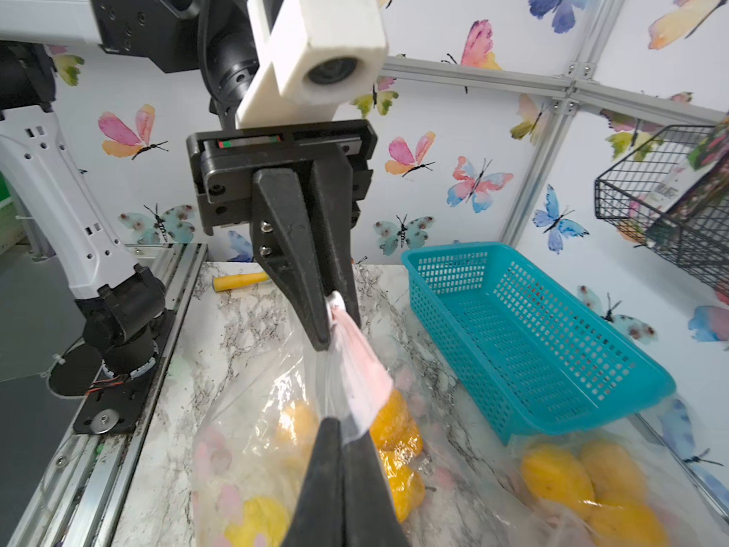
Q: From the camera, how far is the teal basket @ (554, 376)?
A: About 56.0 cm
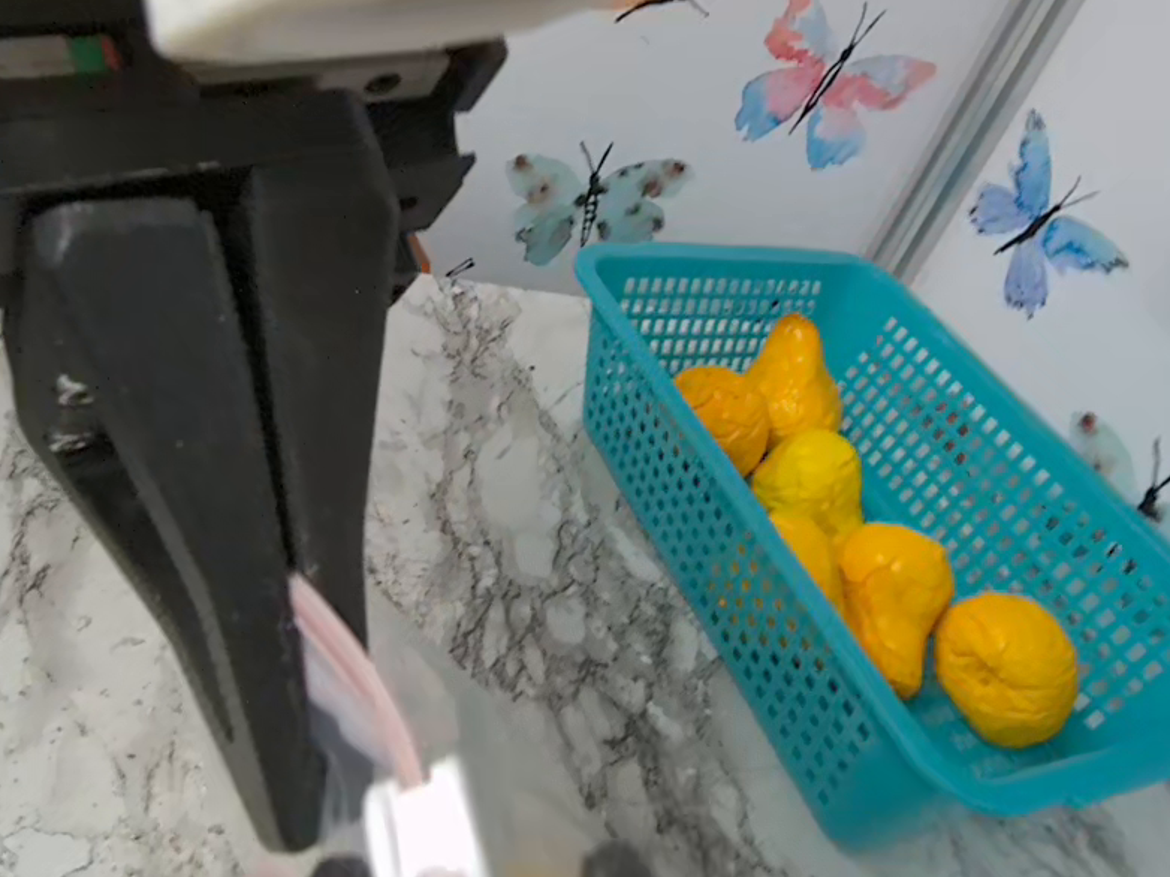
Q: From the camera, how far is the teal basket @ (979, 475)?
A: About 61.6 cm
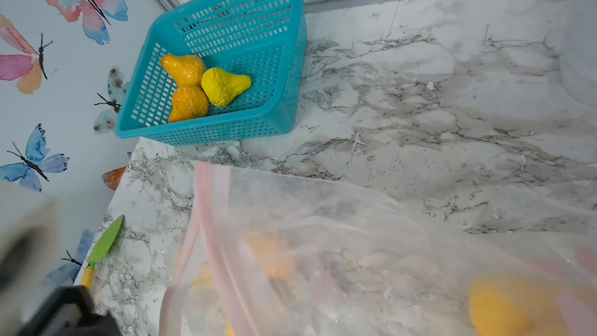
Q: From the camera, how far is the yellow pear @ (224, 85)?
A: About 48.1 cm
